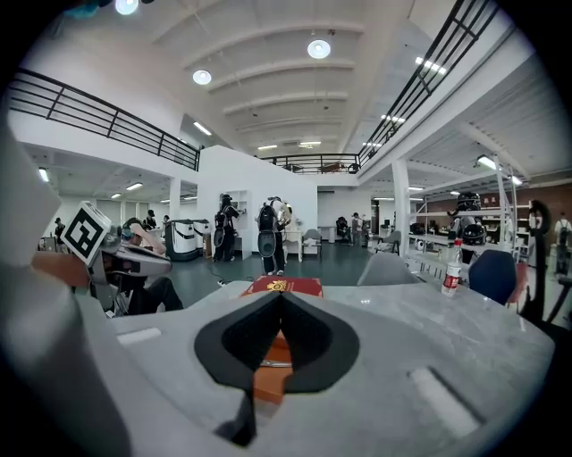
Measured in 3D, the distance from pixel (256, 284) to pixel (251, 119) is 7.23 m.
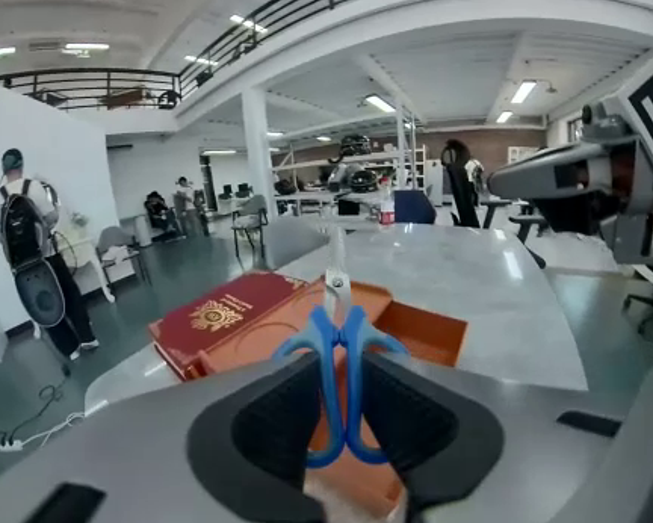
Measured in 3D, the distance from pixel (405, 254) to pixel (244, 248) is 3.25 m.
